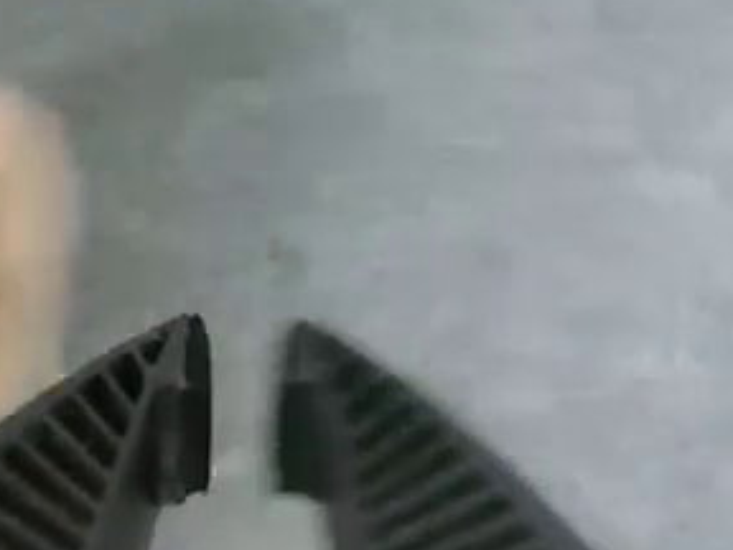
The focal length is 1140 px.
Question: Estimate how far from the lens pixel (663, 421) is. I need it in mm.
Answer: 366 millimetres.

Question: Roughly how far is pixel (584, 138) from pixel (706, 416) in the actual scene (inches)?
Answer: 3.7 inches.

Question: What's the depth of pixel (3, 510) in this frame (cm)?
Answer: 10.2 centimetres.

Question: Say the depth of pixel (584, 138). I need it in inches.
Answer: 14.6 inches.

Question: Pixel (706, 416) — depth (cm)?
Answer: 37.2 centimetres.

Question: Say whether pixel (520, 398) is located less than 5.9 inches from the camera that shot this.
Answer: No.

